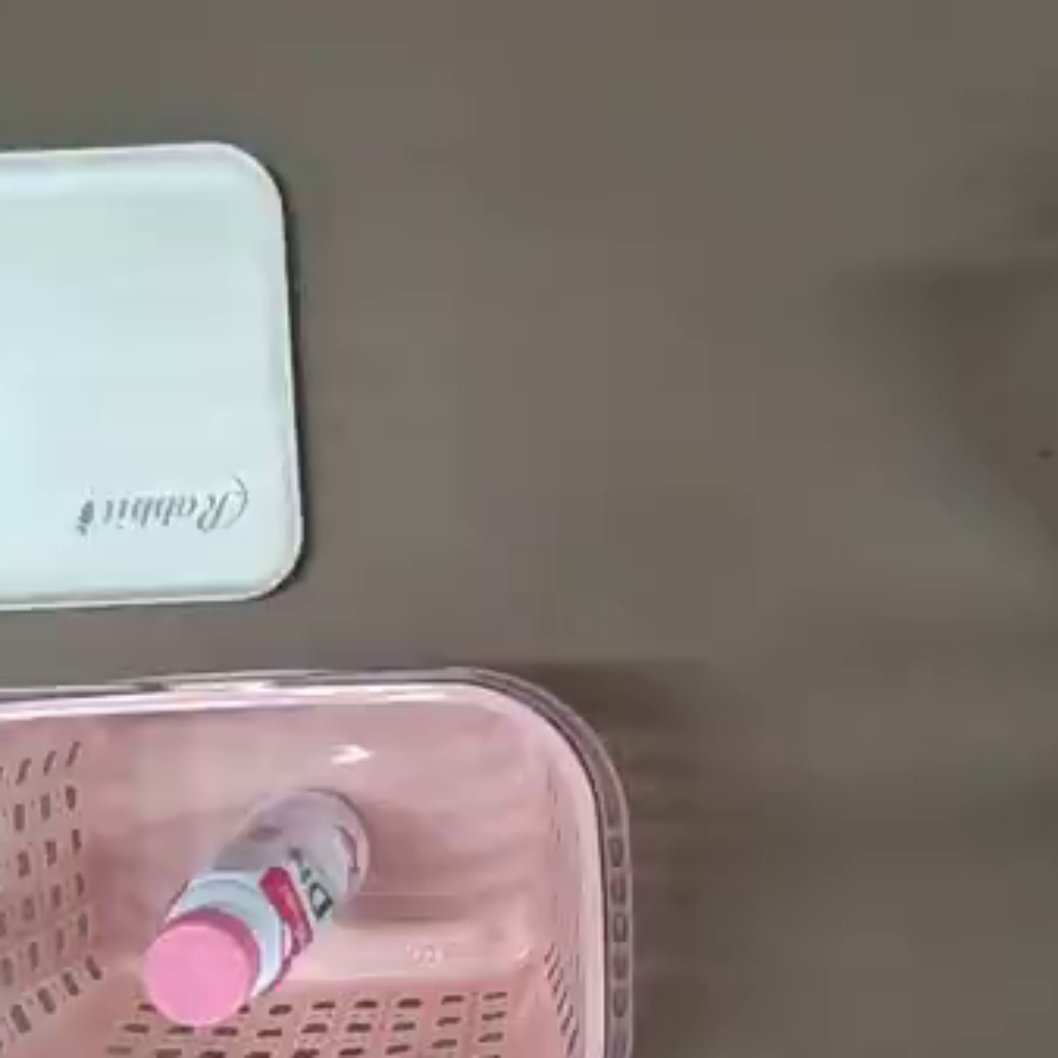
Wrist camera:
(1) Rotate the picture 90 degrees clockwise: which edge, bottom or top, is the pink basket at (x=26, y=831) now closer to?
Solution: top
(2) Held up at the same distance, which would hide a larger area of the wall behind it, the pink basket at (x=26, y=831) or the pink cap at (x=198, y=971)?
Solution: the pink basket
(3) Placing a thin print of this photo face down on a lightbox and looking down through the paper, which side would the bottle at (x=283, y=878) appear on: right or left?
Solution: right
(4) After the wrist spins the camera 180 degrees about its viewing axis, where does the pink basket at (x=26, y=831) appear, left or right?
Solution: right
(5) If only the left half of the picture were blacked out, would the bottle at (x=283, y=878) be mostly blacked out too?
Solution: yes
